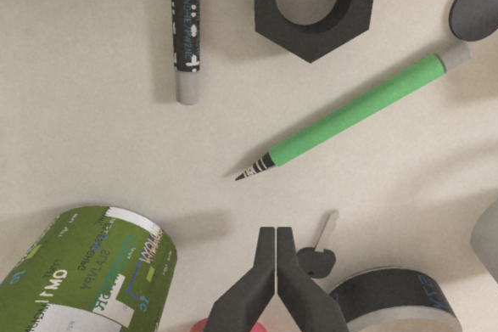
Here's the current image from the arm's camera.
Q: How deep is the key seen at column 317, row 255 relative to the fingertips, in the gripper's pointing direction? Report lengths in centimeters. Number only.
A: 2.1
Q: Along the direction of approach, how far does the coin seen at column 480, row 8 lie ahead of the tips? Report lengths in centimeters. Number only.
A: 2.0
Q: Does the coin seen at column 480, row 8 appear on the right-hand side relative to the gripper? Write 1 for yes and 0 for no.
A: 1
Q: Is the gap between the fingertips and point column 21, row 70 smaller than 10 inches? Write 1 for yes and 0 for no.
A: 1
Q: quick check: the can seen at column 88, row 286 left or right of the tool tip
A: left
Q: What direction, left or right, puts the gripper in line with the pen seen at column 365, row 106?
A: right
